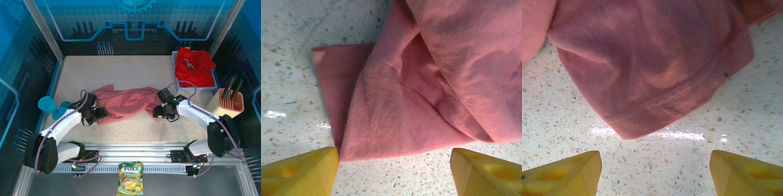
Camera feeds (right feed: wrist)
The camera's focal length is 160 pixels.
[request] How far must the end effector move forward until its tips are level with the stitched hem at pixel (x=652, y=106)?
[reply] 1.0 in from the fingertips.
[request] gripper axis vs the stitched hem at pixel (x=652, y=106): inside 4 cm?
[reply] yes
